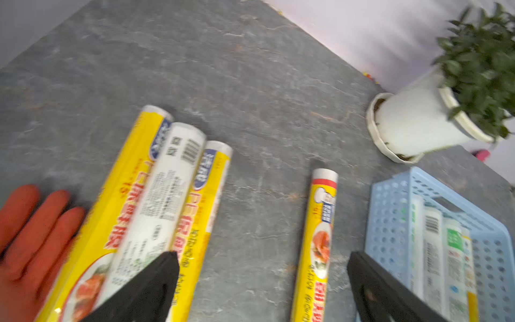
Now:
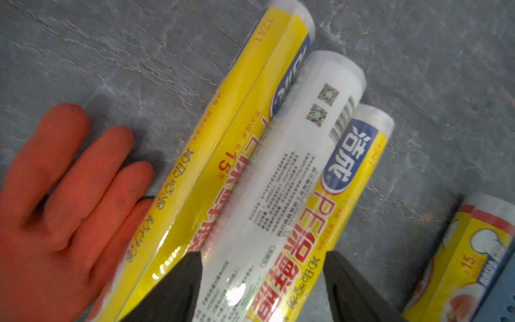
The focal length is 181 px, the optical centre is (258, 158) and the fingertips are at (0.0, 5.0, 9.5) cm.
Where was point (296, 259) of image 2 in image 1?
[182, 234]
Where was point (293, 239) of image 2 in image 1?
[180, 224]
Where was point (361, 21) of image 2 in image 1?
[209, 102]
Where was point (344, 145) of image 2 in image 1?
[201, 163]
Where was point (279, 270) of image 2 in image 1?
[173, 245]
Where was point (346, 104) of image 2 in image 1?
[188, 142]
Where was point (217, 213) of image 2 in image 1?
[126, 220]
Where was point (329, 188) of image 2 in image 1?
[195, 187]
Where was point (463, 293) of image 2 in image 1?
[317, 231]
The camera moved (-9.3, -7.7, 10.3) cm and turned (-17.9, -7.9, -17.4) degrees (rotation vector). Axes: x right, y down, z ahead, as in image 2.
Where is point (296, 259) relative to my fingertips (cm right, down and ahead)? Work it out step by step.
Match in image 1: (182, 234)
Lens distortion: small
Corrected for the turn = (182, 234) rotated by (17.9, 7.9, 17.4) degrees = (204, 153)
Disparity in y = 153 - 259 = -106 px
Pixels from centre = 153 - 158 = -5 px
Depth = (focal length · move down - pixels from centre · move ahead) / disparity = (181 · (-7.7) - (-5) · 10.3) / (-106) = (-1393.7 - (-51.5)) / (-106) = -1342.2 / (-106) = 12.7 cm
Right of the camera ≈ 2.7 cm
Down from the camera ≈ 6.7 cm
Offset = (right, down, depth) - fingertips = (2.7, 6.7, 12.7) - (0.0, 5.0, 9.5) = (2.7, 1.7, 3.2) cm
Would closing now pinch that exact spot? no
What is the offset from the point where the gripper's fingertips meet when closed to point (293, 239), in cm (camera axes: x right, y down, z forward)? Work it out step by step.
Match in image 1: (180, 224)
Lens distortion: small
Corrected for the turn = (180, 224) rotated by (17.9, 7.9, 17.4) degrees = (204, 144)
Disparity in y = 144 - 239 = -95 px
Pixels from centre = 144 - 158 = -14 px
Depth = (focal length · move down - pixels from centre · move ahead) / disparity = (181 · (-7.7) - (-14) · 10.3) / (-95) = (-1393.7 - (-144.2)) / (-95) = -1249.5 / (-95) = 13.2 cm
Right of the camera ≈ 2.6 cm
Down from the camera ≈ 5.5 cm
Offset = (right, down, depth) - fingertips = (2.6, 5.5, 13.2) - (0.0, 5.0, 9.5) = (2.6, 0.5, 3.7) cm
Would closing now pinch that exact spot? no
